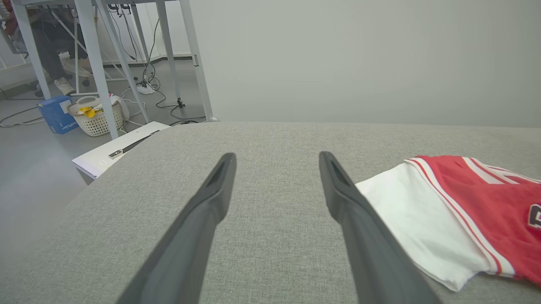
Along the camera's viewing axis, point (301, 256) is 18 cm out.
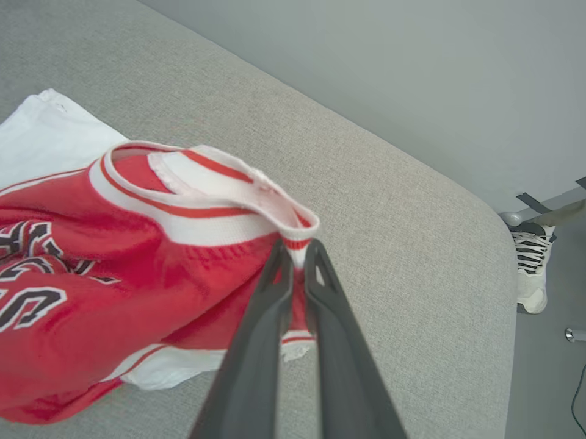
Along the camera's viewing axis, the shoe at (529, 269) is 68 cm out.
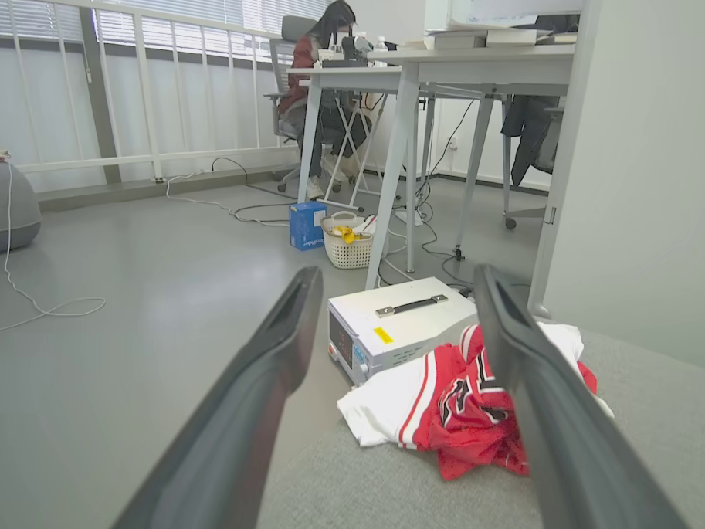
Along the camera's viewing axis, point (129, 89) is 209 cm out.
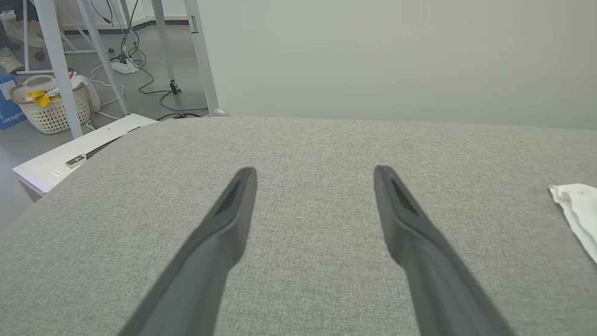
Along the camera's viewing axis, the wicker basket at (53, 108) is 99 cm out.
